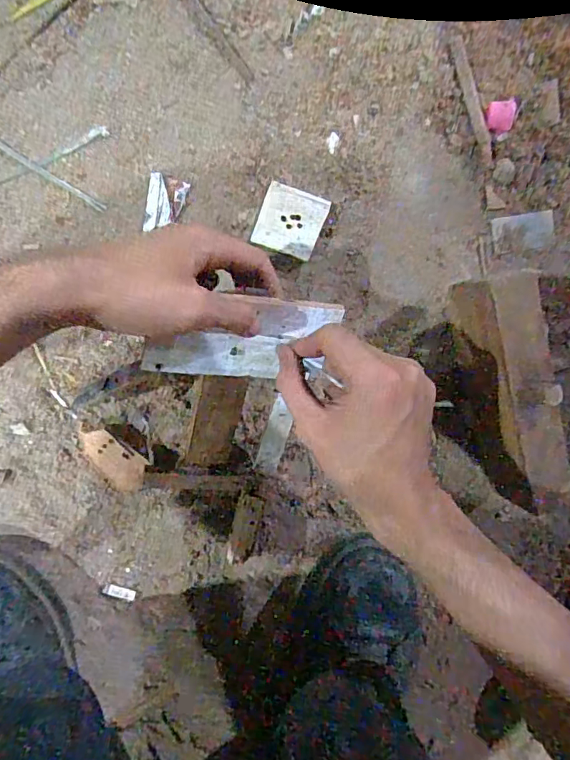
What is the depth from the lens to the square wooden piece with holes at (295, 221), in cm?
41.9
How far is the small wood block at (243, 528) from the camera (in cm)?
44.1
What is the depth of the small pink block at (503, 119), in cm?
42.4
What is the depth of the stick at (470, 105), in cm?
42.2
